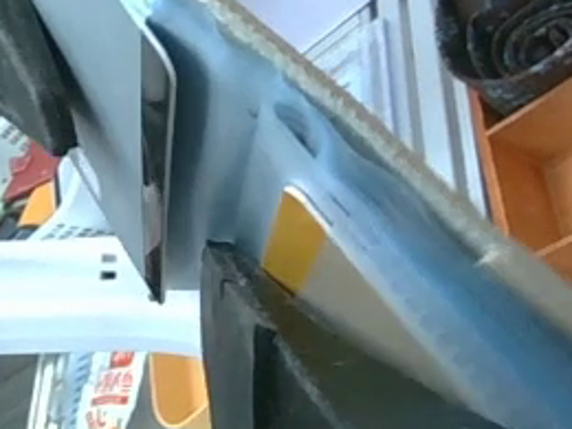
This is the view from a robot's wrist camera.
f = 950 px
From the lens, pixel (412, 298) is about 10 centimetres away.
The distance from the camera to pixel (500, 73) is 56 centimetres.
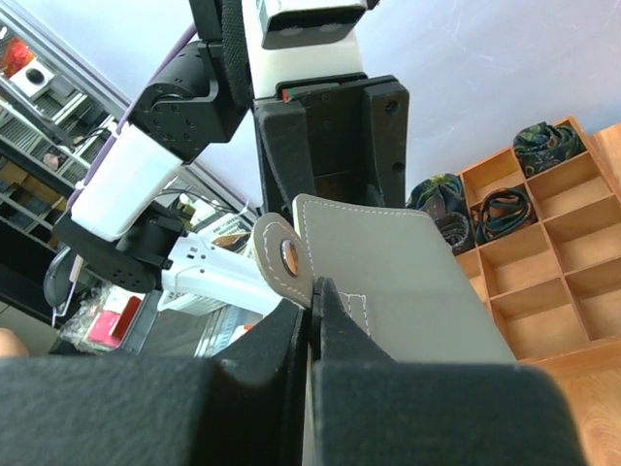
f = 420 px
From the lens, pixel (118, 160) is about 37 centimetres away.
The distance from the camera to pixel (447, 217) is 59 centimetres.
